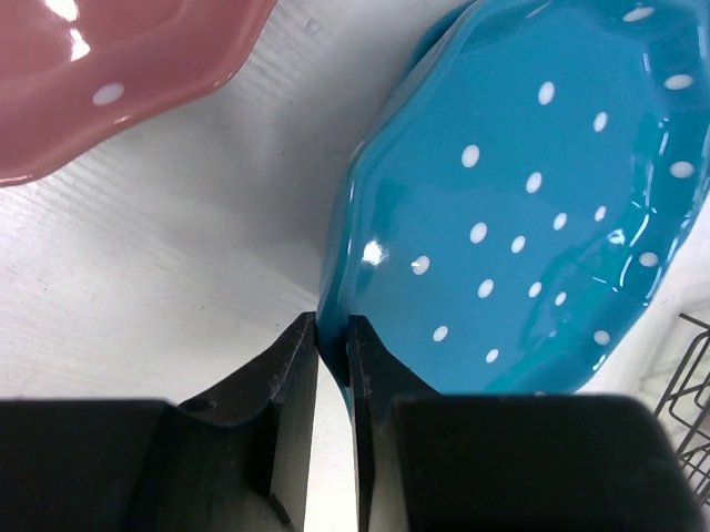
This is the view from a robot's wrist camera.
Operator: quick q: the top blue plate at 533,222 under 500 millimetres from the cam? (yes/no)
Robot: yes
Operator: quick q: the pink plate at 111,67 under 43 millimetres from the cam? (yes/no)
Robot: no
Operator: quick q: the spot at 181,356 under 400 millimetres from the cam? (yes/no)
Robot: yes
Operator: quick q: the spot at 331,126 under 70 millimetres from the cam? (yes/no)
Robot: no
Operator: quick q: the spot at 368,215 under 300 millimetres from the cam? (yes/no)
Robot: yes
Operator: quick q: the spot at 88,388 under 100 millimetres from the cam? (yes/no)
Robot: no
